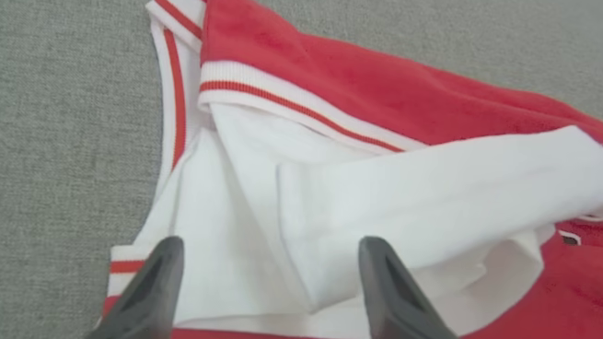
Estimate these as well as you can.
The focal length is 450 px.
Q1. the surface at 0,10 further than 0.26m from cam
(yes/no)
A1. No.

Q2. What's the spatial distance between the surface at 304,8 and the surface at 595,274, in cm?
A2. 17.1cm.

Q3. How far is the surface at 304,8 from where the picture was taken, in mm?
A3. 217mm.

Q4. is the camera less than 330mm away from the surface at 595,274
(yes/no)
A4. Yes.

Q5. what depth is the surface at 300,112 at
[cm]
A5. 16.0cm.

